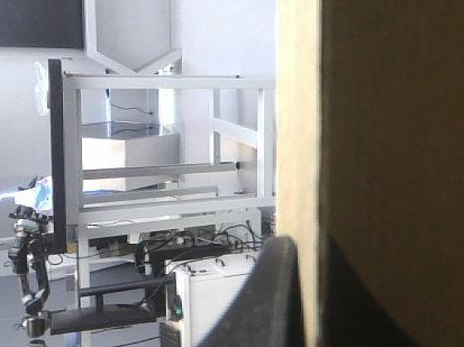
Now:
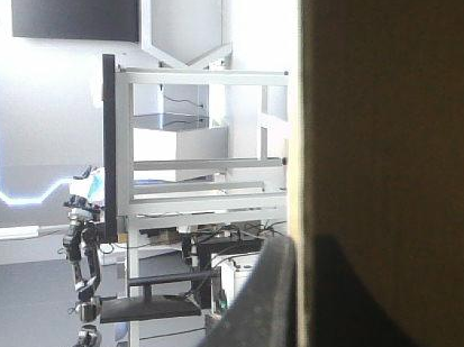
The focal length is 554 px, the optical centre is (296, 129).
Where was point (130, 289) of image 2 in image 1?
[81, 299]
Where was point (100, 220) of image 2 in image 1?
[48, 231]
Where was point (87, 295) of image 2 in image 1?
[35, 309]
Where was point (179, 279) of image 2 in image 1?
[132, 287]
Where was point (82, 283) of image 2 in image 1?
[30, 296]
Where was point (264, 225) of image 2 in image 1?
[218, 229]
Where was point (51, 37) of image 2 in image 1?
out of view
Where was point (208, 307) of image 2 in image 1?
[162, 314]
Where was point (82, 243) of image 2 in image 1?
[29, 255]
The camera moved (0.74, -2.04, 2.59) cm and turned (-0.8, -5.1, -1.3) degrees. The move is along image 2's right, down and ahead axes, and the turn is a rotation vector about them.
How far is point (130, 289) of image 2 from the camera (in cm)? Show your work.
Match in image 1: (81, 299)
Lens distortion: small
With the camera's turn undone = (81, 299) rotated by (0.8, 5.1, 1.3) degrees = (133, 281)
Shift in y = 281 - 289 = -8 px, too small to triangulate
Estimated depth ≈ 228.5 cm
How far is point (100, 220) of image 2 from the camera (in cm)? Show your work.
Match in image 1: (48, 231)
Lens distortion: small
With the camera's turn undone = (48, 231) rotated by (0.8, 5.1, 1.3) degrees = (104, 215)
Shift in y = 215 - 220 = -5 px, too small to triangulate
Estimated depth ≈ 228.3 cm
